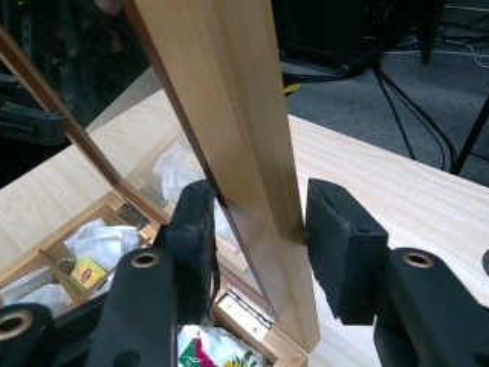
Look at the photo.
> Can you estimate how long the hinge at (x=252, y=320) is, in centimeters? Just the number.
3.8
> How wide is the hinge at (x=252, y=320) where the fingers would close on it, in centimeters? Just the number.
1.6
